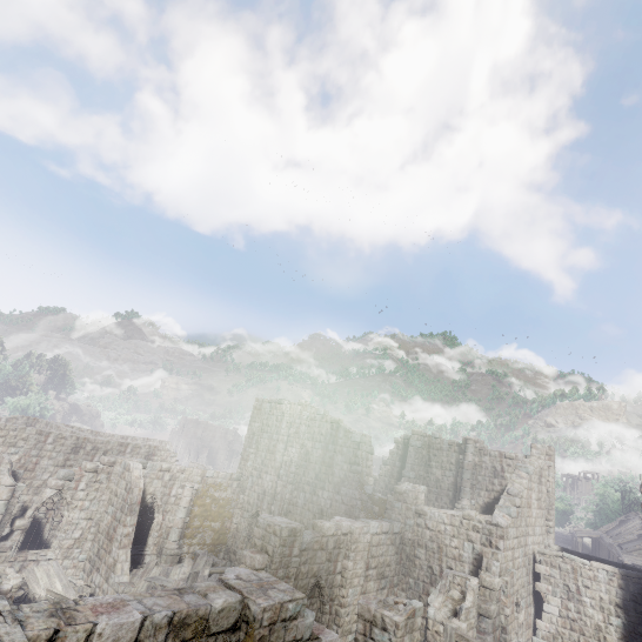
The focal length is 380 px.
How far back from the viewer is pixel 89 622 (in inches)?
207

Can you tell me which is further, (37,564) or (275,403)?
(275,403)

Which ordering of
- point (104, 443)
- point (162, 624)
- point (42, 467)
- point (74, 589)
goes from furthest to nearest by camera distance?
point (104, 443) > point (42, 467) > point (74, 589) > point (162, 624)

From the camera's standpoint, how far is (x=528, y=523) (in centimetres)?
2127

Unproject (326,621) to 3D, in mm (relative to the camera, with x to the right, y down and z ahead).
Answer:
(285, 12218, 15617)

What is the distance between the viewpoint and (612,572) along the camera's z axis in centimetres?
1890

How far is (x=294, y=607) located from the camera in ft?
24.1

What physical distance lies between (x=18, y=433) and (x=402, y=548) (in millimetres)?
22971

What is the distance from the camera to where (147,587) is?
19.2 metres

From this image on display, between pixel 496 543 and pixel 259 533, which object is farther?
pixel 496 543

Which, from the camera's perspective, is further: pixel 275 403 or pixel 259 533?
pixel 275 403

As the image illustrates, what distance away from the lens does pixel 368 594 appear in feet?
58.3

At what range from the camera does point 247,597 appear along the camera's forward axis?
700 cm

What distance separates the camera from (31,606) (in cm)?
534

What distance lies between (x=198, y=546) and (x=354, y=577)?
15063 mm

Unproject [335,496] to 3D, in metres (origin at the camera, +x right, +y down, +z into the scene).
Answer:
(1.05, 11.43, 24.52)

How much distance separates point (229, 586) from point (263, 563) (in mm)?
7043

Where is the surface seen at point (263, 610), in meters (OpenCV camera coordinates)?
(-0.97, 5.11, 6.82)

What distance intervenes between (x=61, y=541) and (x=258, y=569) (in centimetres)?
1460

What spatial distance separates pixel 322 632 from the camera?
8.68 m

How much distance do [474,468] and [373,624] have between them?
20.6m

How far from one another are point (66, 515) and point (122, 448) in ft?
20.1

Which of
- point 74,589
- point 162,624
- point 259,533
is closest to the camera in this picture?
point 162,624
